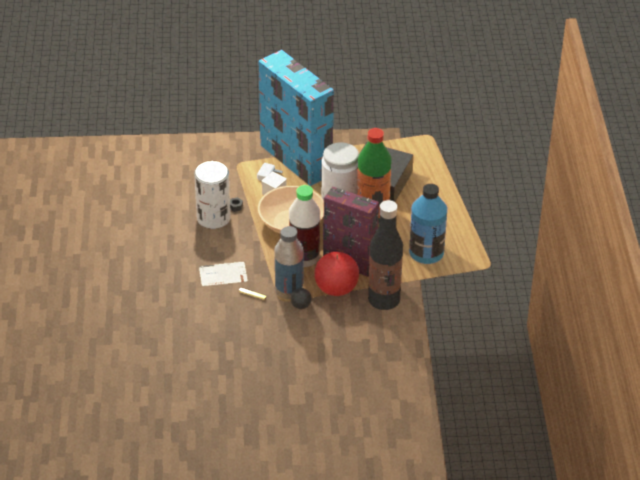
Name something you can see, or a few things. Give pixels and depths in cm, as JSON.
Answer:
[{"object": "can", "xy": [212, 195], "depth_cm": 326.6}]

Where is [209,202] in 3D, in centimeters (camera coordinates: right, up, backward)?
(-21.2, 7.2, -327.8)

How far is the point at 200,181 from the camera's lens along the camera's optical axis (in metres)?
3.252

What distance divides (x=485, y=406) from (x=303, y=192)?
2.940 ft

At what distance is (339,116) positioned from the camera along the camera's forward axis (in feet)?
14.992

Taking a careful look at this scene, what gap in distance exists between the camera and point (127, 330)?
3.126 metres

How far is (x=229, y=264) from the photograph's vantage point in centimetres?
325.5

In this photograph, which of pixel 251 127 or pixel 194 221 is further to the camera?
pixel 251 127

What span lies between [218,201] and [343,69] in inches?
59.77

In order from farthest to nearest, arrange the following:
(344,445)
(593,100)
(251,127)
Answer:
(251,127), (593,100), (344,445)

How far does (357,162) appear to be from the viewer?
3302 mm

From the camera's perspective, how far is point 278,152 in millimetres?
3467

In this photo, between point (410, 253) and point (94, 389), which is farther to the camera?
point (410, 253)

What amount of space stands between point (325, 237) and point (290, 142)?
0.277 metres

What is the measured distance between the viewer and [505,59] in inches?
187.47

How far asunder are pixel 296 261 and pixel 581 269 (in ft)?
1.926

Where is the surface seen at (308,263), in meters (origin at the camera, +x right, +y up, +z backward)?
(-0.022, -0.045, -3.248)

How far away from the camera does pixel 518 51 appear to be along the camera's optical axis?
4790 millimetres
